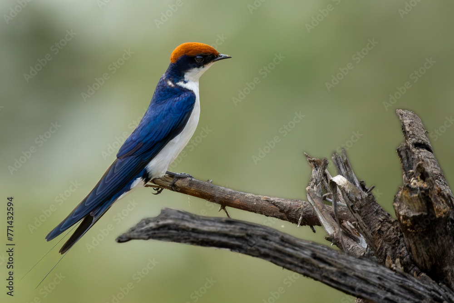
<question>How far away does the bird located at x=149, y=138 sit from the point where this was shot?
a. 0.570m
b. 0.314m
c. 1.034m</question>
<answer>b. 0.314m</answer>
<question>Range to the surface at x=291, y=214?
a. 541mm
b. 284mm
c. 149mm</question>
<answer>b. 284mm</answer>
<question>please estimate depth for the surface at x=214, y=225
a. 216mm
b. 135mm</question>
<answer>a. 216mm</answer>
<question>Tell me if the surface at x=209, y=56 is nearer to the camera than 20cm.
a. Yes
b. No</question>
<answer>b. No</answer>
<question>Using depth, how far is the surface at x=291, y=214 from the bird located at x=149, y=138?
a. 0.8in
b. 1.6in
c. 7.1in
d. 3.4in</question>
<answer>d. 3.4in</answer>
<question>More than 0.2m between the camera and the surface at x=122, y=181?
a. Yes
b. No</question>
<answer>a. Yes</answer>
